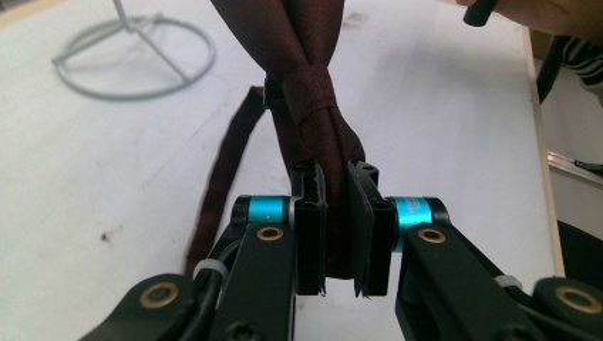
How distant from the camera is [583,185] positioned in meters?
1.03

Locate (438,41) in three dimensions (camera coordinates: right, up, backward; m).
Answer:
(0.165, 0.156, -0.371)

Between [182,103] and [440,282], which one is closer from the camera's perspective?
[440,282]

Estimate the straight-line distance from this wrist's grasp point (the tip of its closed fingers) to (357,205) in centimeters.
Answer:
3.4

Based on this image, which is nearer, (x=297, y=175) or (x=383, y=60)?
(x=297, y=175)

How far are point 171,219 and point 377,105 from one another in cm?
19.7

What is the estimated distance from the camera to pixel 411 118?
10.89 inches

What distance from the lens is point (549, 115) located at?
127.8cm

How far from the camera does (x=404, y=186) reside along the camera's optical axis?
226 millimetres

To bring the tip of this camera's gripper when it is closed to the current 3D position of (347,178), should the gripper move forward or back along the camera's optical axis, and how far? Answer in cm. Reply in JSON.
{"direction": "back", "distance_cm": 2.4}

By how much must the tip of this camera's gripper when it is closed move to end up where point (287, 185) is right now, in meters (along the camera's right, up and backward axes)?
(-0.019, -0.003, -0.103)

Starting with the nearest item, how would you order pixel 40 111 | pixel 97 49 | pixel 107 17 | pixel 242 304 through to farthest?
pixel 242 304
pixel 40 111
pixel 97 49
pixel 107 17

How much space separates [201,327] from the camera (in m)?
0.05

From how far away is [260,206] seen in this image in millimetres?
79

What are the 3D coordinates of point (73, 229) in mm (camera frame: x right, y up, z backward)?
(-136, -35, -182)

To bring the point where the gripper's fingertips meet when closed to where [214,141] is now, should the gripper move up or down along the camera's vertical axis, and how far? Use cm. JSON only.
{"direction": "up", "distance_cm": 3.0}

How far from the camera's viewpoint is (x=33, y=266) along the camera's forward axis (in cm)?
16.7

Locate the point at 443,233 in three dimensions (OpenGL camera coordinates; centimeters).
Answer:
(3.1, -1.4, -6.8)

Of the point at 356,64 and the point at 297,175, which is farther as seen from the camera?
the point at 356,64

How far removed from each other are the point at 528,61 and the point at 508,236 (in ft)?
0.88

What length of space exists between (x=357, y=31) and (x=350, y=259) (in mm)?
338

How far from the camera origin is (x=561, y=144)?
45.94 inches

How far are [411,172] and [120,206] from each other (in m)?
0.20

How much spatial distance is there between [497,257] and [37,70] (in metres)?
0.39

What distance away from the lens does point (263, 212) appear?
0.08 metres

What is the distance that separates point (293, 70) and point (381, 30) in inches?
12.99

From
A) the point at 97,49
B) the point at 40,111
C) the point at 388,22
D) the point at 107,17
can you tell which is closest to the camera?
the point at 40,111
